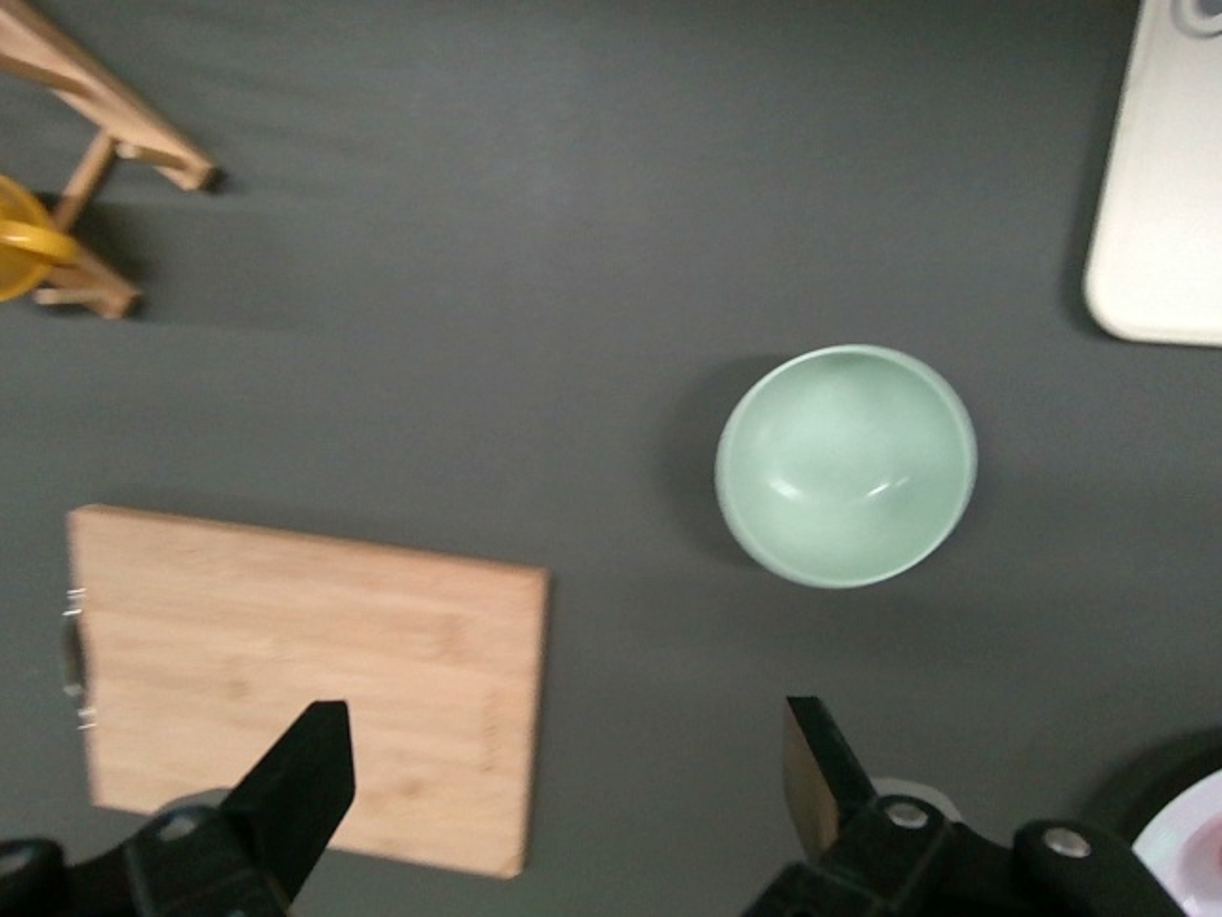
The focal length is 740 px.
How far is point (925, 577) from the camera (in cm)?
46.8
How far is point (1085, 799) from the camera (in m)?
0.491
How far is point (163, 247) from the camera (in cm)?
47.1
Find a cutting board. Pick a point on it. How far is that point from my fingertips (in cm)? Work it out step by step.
Where the fingertips would meet: pixel (570, 746), depth ≈ 16.4 cm
Cutting board: pixel (218, 625), depth ≈ 51.6 cm
Forward = object depth − fingertip depth = 51.6 − 16.4 = 35.2 cm
Right of the fingertips ≈ -26.9 cm
Down from the fingertips ≈ 4.9 cm
Total distance = √(forward² + right² + down²) = √(35.2² + (-26.9)² + 4.9²) = 44.6 cm
